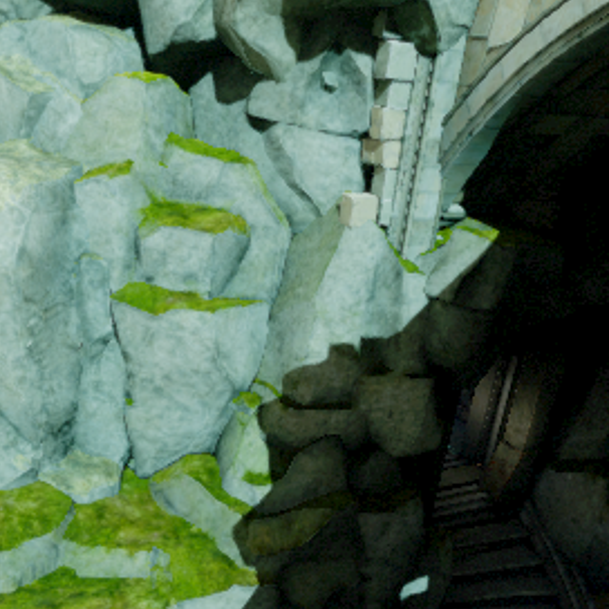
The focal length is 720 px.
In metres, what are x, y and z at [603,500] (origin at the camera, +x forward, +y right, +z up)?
(14.65, 6.21, -4.17)

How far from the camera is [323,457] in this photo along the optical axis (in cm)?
1197

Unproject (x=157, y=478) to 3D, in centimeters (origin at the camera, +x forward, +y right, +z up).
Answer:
(1267, -270, -323)

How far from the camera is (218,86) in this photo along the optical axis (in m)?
13.0

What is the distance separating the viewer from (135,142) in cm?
1233

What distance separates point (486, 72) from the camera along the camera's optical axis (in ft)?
34.6

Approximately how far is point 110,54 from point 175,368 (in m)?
5.47

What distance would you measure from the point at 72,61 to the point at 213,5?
260 centimetres

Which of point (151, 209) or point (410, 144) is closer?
point (410, 144)

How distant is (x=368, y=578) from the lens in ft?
40.6

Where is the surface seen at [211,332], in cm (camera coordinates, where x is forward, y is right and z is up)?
(1166, -153, -54)

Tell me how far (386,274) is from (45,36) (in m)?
7.05

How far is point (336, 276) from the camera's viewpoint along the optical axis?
1172cm

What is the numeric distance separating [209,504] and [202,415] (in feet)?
5.23

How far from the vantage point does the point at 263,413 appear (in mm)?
12081

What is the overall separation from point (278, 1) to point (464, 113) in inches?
121

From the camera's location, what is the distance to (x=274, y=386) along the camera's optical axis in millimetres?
12202

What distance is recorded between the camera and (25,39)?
13174 mm

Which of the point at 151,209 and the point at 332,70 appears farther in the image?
the point at 151,209

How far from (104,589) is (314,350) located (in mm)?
5083
